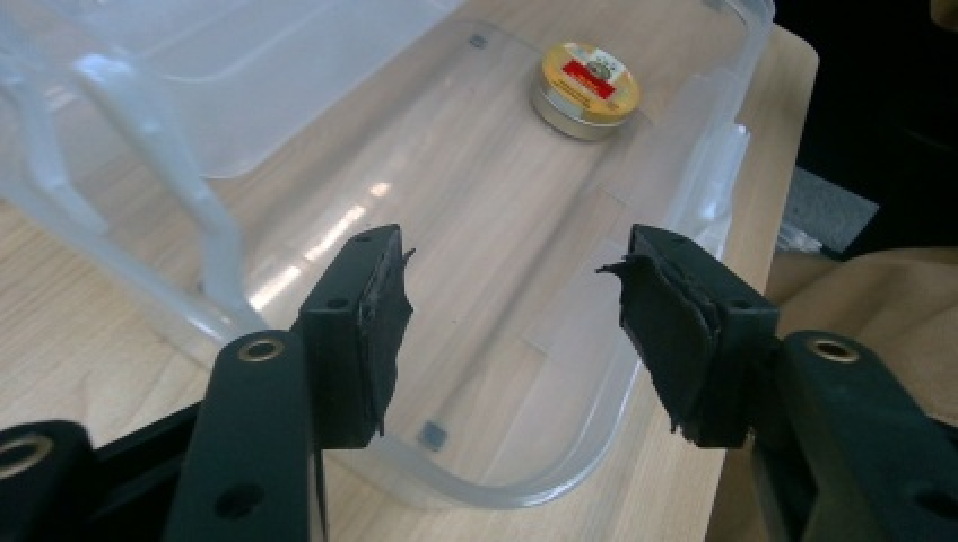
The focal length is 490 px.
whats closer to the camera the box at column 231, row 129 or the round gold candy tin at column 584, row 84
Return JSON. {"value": "box"}
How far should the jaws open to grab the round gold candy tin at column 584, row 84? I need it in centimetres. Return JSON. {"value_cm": 6.2}
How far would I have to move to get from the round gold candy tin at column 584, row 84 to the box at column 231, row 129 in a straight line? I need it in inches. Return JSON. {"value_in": 8.4}
